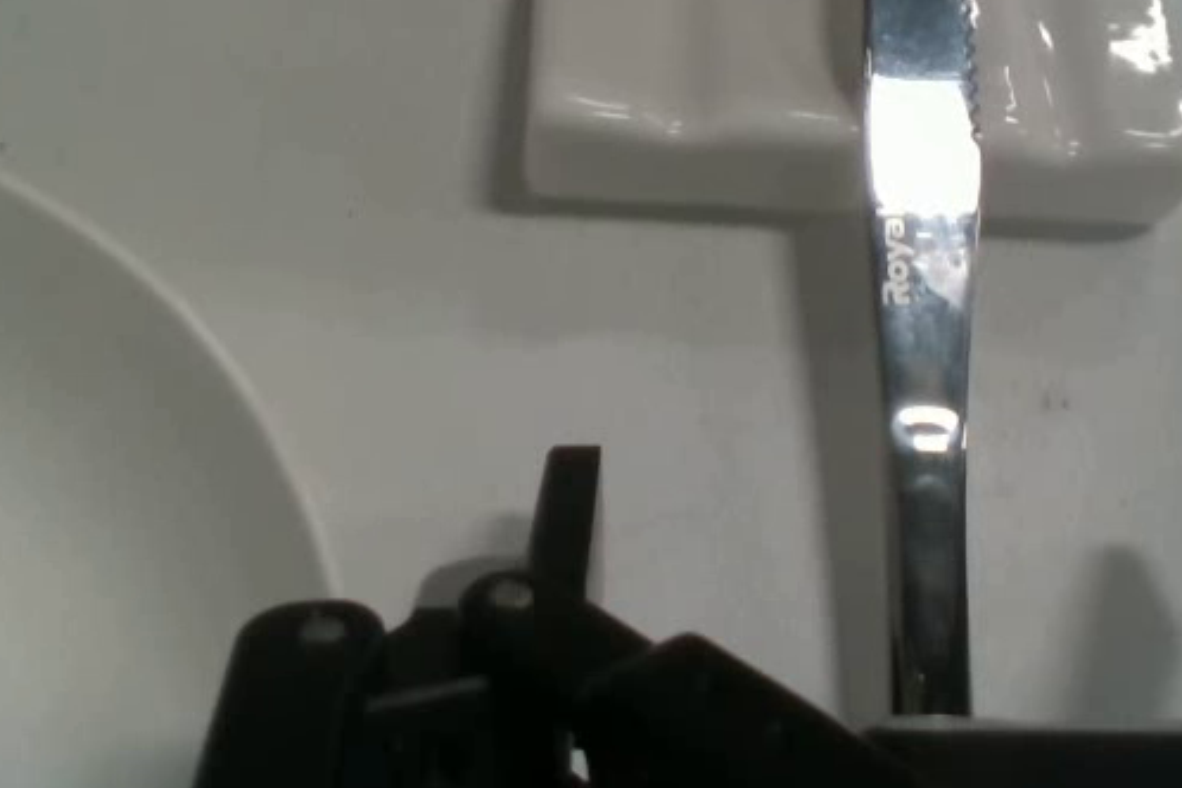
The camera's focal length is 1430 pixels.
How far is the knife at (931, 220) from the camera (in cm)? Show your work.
Actual size ≈ 1.6 cm
Endpoints: (875, 223), (979, 218)
Apparent size = √((979 − 875)² + (223 − 218)²) = 104 px
Distance = focal length × actual size / apparent size = 1430 × 1.6 / 104 = 22.0 cm
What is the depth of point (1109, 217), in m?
0.230
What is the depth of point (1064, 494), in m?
0.216
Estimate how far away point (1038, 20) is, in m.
0.228
